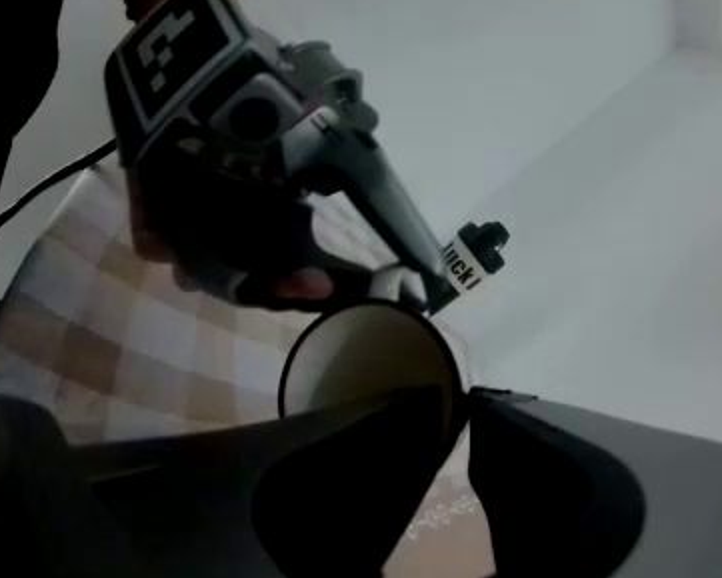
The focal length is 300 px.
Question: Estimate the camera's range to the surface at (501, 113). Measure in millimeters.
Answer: Somewhere near 555 mm.

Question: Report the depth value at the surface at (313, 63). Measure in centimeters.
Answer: Roughly 12.8 cm from the viewpoint.

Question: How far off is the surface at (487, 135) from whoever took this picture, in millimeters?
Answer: Approximately 590 mm.

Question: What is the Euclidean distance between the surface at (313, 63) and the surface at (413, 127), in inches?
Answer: I get 19.7 in.

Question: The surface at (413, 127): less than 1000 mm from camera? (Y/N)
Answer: Y

